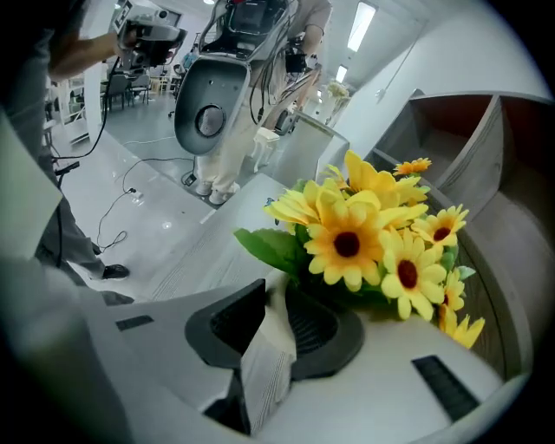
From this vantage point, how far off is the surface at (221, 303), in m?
Approximately 0.064 m.
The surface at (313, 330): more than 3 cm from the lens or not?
Yes.
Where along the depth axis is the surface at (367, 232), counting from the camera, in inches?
Approximately 3.0 in.
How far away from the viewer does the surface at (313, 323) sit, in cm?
Approximately 6.5 cm.
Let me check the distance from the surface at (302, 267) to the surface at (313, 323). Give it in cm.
Approximately 4.2 cm.
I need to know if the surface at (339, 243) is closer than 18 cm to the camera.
Yes.
